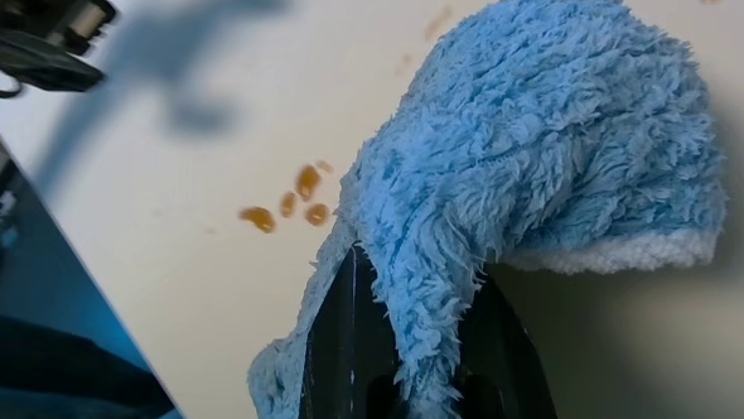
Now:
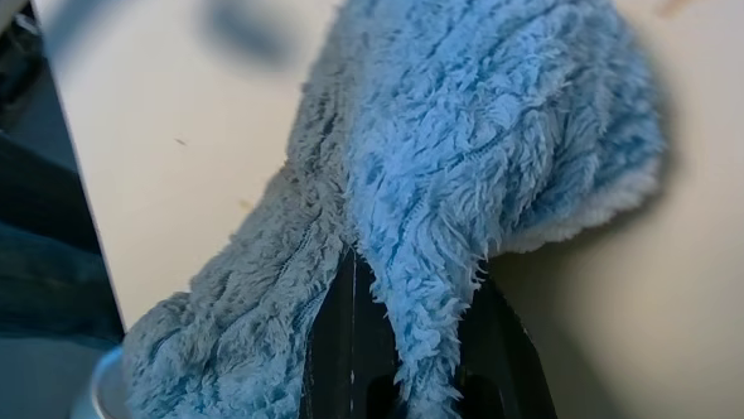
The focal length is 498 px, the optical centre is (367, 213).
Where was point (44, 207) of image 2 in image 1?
[34, 367]
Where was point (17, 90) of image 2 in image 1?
out of view
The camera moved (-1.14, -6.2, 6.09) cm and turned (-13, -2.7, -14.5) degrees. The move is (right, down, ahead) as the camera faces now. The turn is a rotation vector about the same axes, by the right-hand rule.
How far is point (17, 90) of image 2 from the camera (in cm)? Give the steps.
Same point in image 1: out of view, so can't triangulate
Depth ≈ 180.0 cm
